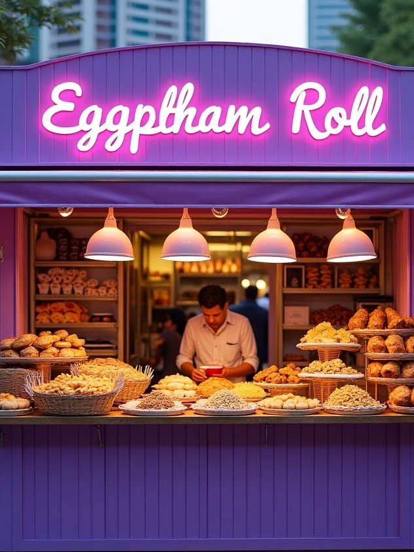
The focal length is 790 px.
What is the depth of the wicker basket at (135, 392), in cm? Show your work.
Edges: (114, 402), (150, 379)
Actual size ≈ 36.6 cm
Size in the image = √((150 - 114)² + (402 - 379)²) = 43 px
Depth = focal length · actual size / size in the image = 790 · 36.6 / 43 = 672.4 cm
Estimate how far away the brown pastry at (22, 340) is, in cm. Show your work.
Edges: (10, 346), (36, 336)
Actual size ≈ 23.4 cm
Size in the image = √((36 - 10)² + (346 - 336)²) = 28 px
Depth = focal length · actual size / size in the image = 790 · 23.4 / 28 = 660.2 cm
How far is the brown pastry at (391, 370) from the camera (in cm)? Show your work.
Edges: (380, 370), (400, 370)
Actual size ≈ 17.1 cm
Size in the image = 400 - 380 = 20 px
Depth = focal length · actual size / size in the image = 790 · 17.1 / 20 = 675.5 cm
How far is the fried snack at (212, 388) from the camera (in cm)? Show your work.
Edges: (197, 394), (232, 382)
Actual size ≈ 33.9 cm
Size in the image = √((232 - 197)² + (394 - 382)²) = 37 px
Depth = focal length · actual size / size in the image = 790 · 33.9 / 37 = 723.8 cm
